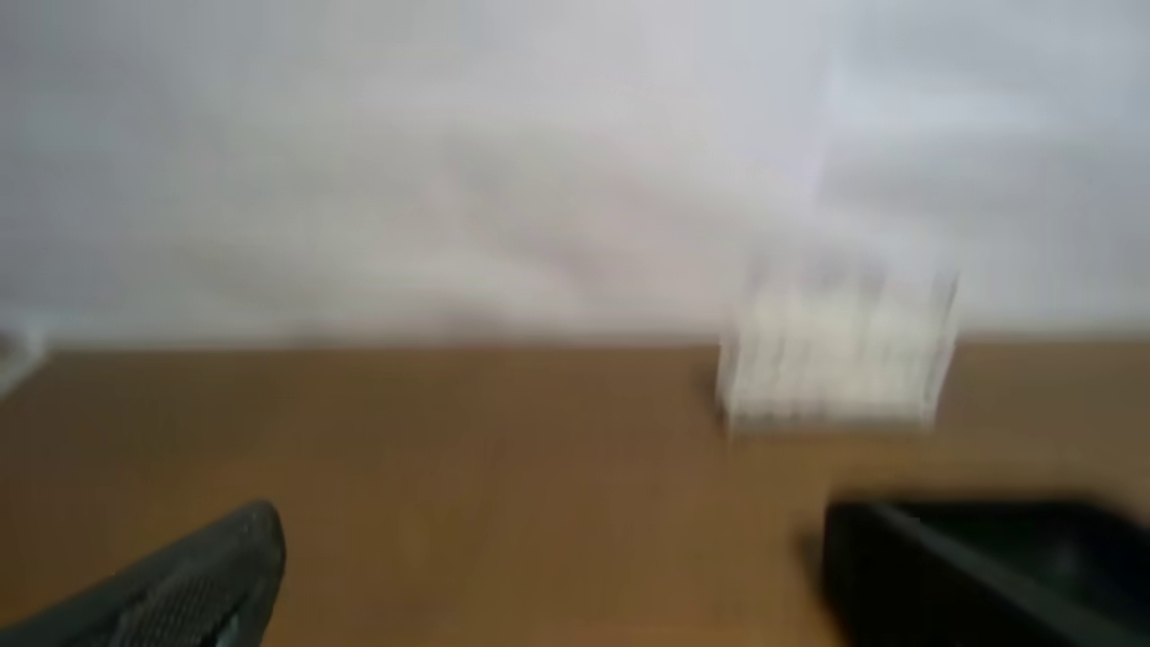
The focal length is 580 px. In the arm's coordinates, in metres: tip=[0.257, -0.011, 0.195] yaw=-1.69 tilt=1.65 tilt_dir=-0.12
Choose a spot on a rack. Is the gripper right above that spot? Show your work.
Rack: at (840, 351)
Where the gripper would land: below the image
Error right in the image ~ 0.203 m
Error up in the image ~ 0.370 m
Image right, in the arm's axes = (cos(yaw), sin(yaw)) = (cos(-1.69), sin(-1.69)) = (-0.119, -0.993)
Image up, in the arm's axes = (-sin(yaw), cos(yaw)) = (0.993, -0.119)
Move = error right * image right + error up * image up = 0.203 * (-0.119, -0.993) + 0.370 * (0.993, -0.119) = (0.343, -0.246) m
Goal = tip + move = (0.257, -0.011) + (0.343, -0.246) = (0.600, -0.257) m
Distance to move = sqrt(0.343**2 + (-0.246)**2) = 0.422 m
Lined up (within 0.02 m)? 0.422 >= 0.02, so no
